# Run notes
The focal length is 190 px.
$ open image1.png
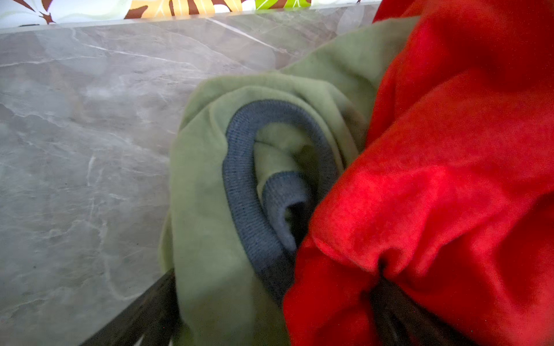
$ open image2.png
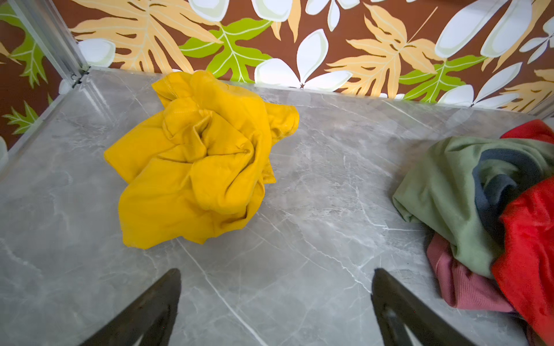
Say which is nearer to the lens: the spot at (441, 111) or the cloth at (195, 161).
cloth at (195, 161)
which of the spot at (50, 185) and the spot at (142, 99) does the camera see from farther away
spot at (142, 99)
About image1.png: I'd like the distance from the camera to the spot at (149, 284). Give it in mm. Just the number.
147
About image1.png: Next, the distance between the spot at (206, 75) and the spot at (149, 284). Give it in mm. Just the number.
208
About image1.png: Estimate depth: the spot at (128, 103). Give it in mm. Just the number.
203
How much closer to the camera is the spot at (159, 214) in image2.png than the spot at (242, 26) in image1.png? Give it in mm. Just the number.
86
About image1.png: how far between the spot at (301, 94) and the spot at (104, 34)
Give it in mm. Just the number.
290
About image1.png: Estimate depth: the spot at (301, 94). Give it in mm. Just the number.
86
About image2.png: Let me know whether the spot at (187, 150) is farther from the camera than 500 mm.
no
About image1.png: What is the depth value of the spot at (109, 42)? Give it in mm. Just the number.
230
